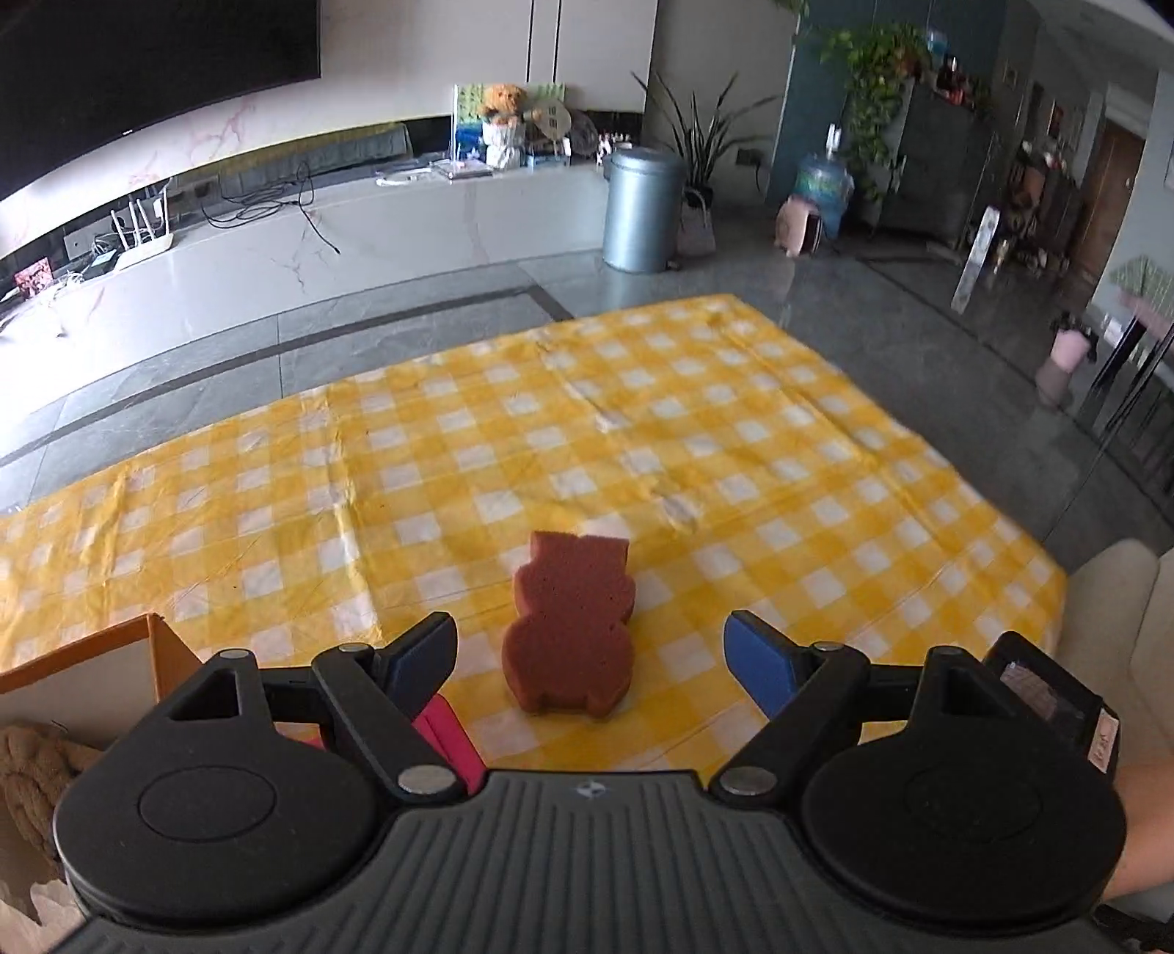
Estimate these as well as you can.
Operator: Which is the more faraway one, the brown bear-shaped sponge or the yellow checked cloth?
Robot: Farther: the yellow checked cloth
Operator: 100 millimeters: is the brown bear-shaped sponge wider than that? (Y/N)
Robot: N
Operator: Report the depth value at the TV bench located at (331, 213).
Robot: That's 1247 millimeters.
Operator: From where this photo was taken, how far away is the grey bin?
Robot: Roughly 1509 millimeters from the viewpoint.
